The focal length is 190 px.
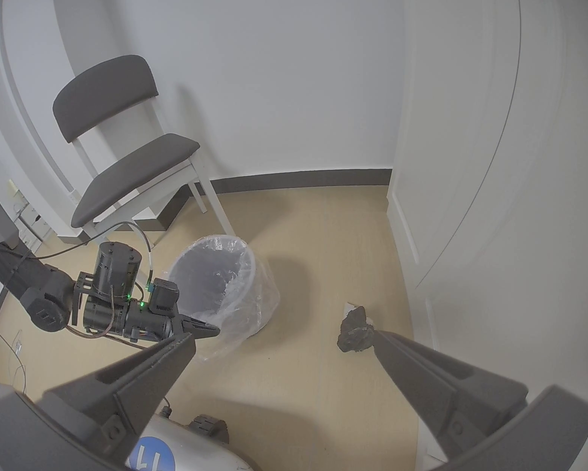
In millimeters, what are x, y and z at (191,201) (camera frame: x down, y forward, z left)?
(-205, 1051, 601)

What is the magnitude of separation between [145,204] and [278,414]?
0.64 meters

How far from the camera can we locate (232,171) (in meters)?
0.95

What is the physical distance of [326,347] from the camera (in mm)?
487

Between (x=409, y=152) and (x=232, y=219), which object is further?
(x=232, y=219)

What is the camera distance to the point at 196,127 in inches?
30.44

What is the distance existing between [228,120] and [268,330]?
0.83 m

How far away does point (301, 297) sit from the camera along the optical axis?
0.59 meters

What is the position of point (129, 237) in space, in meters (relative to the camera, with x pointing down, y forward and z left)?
(0.007, 0.918, 0.964)

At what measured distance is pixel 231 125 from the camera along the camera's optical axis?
766 mm

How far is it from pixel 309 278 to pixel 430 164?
18.70 inches

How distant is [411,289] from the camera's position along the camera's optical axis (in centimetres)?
50.5

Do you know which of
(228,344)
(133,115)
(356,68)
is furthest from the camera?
(133,115)

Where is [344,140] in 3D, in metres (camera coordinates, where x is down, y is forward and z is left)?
(-0.404, 0.781, -0.220)

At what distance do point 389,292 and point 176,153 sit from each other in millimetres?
716

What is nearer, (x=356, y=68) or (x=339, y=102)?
(x=356, y=68)

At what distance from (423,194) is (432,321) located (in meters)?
0.29

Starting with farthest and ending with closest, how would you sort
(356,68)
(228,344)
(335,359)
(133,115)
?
1. (133,115)
2. (356,68)
3. (335,359)
4. (228,344)

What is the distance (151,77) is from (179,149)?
0.42 metres

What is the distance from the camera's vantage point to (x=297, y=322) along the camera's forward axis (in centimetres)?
54.3

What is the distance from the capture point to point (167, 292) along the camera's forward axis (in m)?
0.24

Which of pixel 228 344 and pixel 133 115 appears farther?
pixel 133 115

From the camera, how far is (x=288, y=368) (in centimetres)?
45.9
